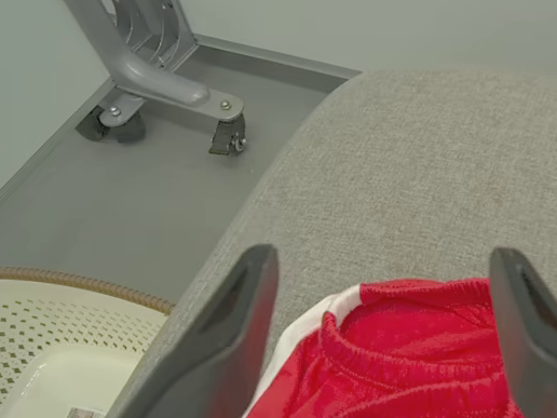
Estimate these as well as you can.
The depth of the point at (x=230, y=134) is 32.6 inches.
The depth of the point at (x=275, y=42) is 32.7 inches.
The depth of the point at (x=80, y=205) is 33.4 inches.
The depth of the point at (x=384, y=199) is 11.3 inches.
The depth of the point at (x=330, y=22) is 29.1 inches.
